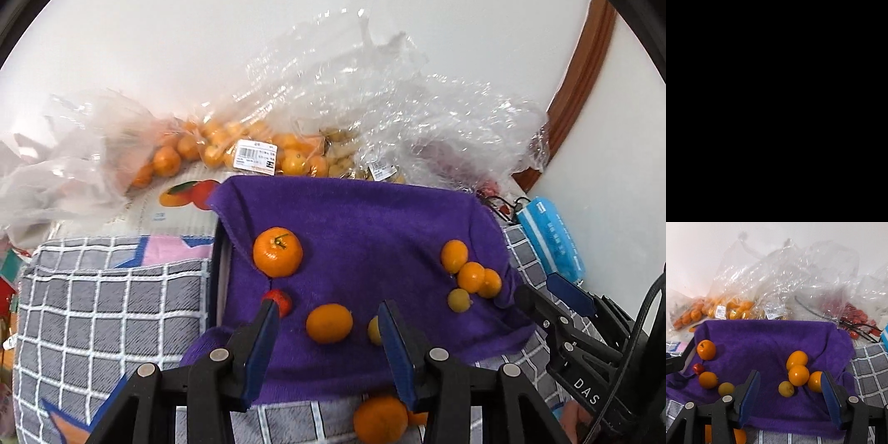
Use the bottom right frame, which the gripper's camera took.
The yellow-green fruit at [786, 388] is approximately 2.4 cm in width.
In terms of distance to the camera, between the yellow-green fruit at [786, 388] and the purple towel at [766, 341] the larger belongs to the purple towel.
